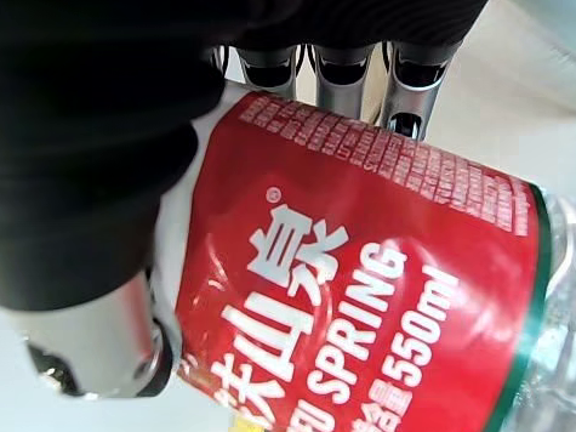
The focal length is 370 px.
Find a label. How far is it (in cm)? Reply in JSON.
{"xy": [366, 270], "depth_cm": 7.2}
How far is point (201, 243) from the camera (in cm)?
7.7
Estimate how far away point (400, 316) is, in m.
0.070
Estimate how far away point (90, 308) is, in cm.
6.3
